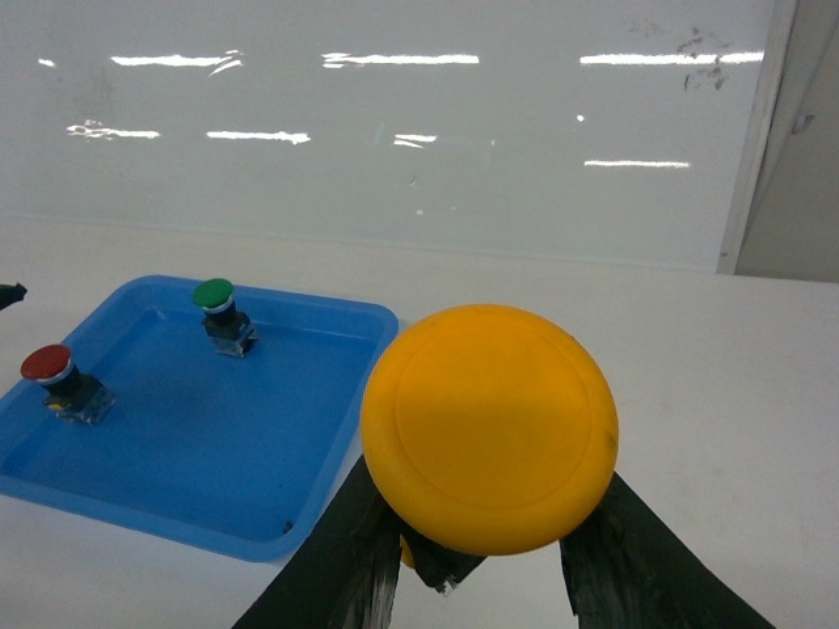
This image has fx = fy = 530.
Q: Measured horizontally, which side edge of the photo is a shorter distance from the red button at pixel (47, 361): right or left?
A: left
B: right
A: A: left
Q: Suppose the red button at pixel (47, 361) stays put and the green button at pixel (211, 294) gets nudged away from it. Seen from the camera, does the green button at pixel (211, 294) slide left or right?
A: left
B: right
A: B: right
Q: Sorting the image centre and the green button at pixel (211, 294) by x descending, which comes first, the centre or the object?
A: the centre
B: the object
A: A: the centre
Q: With +z pointing forward from the camera, does the green button at pixel (211, 294) have the greater z coordinate compared with the yellow cap at pixel (490, 418)?
A: no
B: yes
A: B: yes
